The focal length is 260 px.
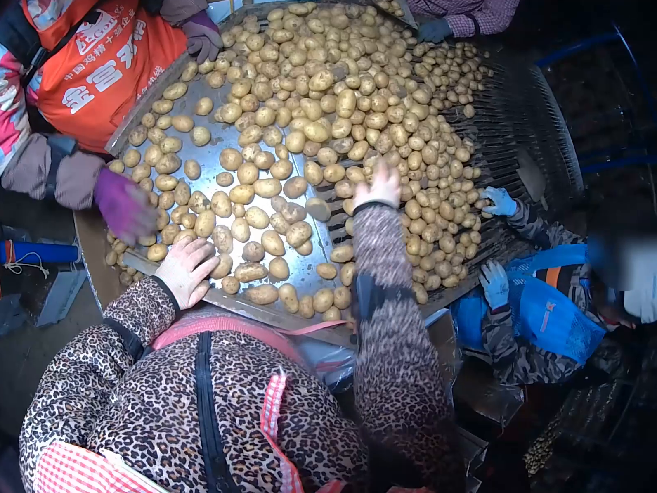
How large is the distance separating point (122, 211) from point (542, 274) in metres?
0.985

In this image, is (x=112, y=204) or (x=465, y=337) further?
(x=465, y=337)

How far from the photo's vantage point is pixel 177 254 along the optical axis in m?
0.401

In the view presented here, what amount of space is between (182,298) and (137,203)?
188 mm

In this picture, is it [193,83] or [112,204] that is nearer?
[112,204]

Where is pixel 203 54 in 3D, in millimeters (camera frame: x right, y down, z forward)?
(-293, -471, 428)

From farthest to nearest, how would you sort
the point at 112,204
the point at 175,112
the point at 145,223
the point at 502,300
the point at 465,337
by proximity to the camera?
1. the point at 465,337
2. the point at 502,300
3. the point at 175,112
4. the point at 145,223
5. the point at 112,204

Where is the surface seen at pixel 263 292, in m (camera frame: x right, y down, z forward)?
(-0.128, 0.093, 0.491)

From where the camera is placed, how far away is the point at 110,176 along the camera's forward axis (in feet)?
0.995

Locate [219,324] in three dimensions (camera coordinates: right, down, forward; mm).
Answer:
(-184, 133, 391)

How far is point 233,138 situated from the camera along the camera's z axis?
1.673 ft

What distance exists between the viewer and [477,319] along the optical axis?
0.795 m

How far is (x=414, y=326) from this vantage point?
32.5 centimetres

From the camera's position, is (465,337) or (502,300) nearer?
(502,300)

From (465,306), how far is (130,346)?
0.927 metres

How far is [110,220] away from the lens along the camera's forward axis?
329 millimetres

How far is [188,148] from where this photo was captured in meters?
0.472

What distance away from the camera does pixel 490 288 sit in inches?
23.30

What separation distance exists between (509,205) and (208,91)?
0.891 meters

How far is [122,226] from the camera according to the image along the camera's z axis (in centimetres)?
34.6

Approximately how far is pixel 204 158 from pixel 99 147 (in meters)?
0.273

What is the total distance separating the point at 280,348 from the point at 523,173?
1085 mm

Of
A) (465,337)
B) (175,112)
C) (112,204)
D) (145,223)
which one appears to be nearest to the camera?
(112,204)
